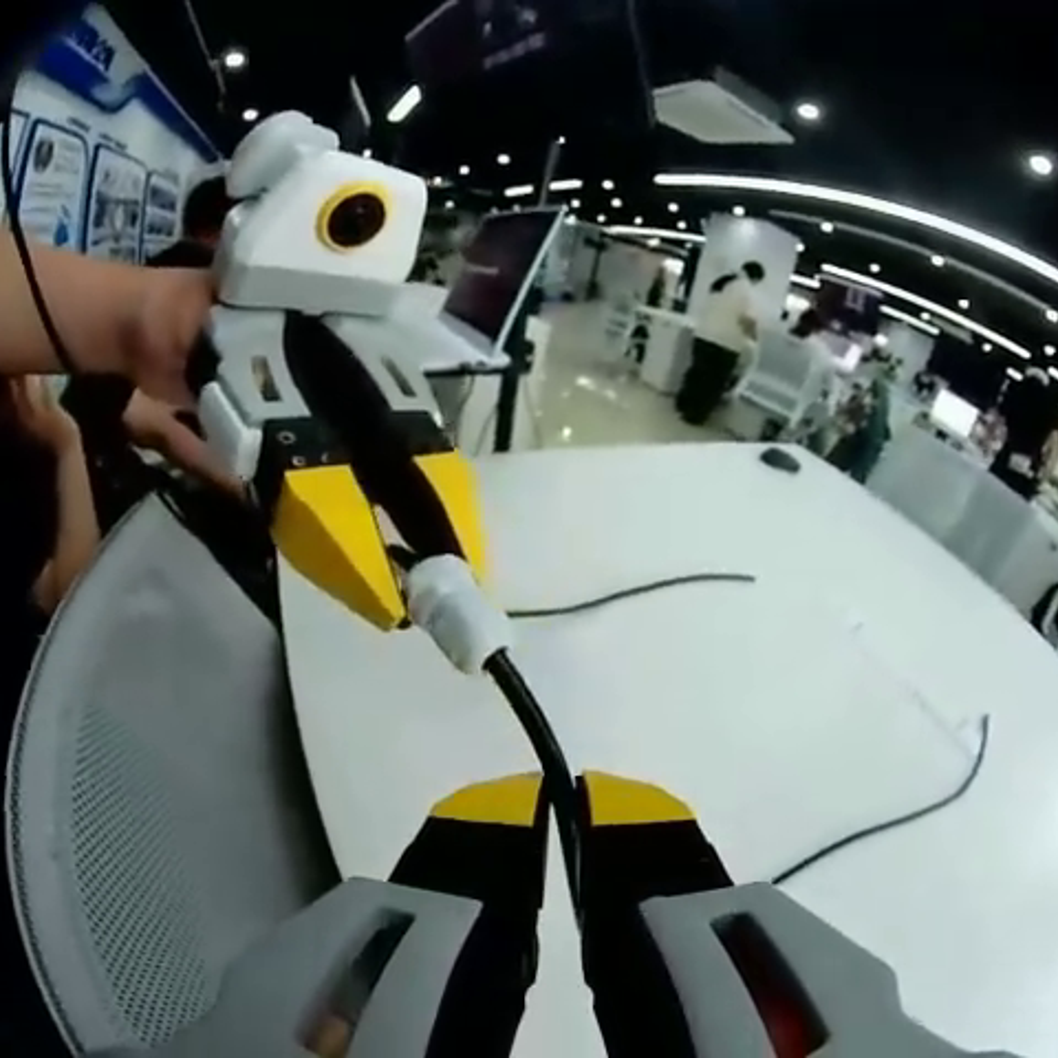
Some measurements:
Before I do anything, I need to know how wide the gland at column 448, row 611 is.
1.9 cm
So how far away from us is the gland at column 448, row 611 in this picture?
12.1 cm
